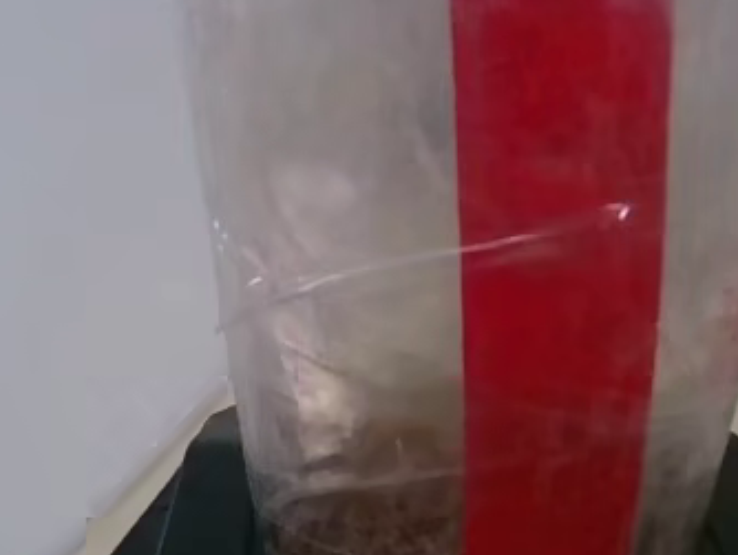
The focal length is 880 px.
Prompt: Estimate how far from the lens the spot at column 549, row 551 is. Give it in centimetres. Format: JSON
Response: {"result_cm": 6.0}

Prompt: What's the depth to the spot at column 204, row 500 (centimetres)? Format: JSON
Response: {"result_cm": 6.6}

Prompt: Can you tell how far the spot at column 728, row 463 is from the camera (centimetres)? Format: JSON
Response: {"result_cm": 7.0}

